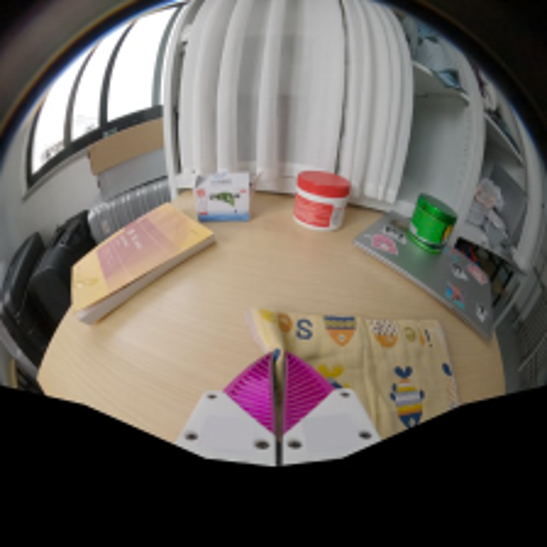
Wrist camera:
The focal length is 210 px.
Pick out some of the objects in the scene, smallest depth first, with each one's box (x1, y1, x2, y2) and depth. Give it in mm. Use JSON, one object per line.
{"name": "green can", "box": [408, 193, 457, 254], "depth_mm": 296}
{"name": "yellow book", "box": [71, 203, 215, 322], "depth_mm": 300}
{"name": "white jar with red lid", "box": [293, 171, 349, 232], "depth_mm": 325}
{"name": "small white box", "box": [193, 173, 252, 222], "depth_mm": 353}
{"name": "cardboard box", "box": [88, 120, 164, 176], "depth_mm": 512}
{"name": "gray suitcase", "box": [88, 178, 171, 244], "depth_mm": 577}

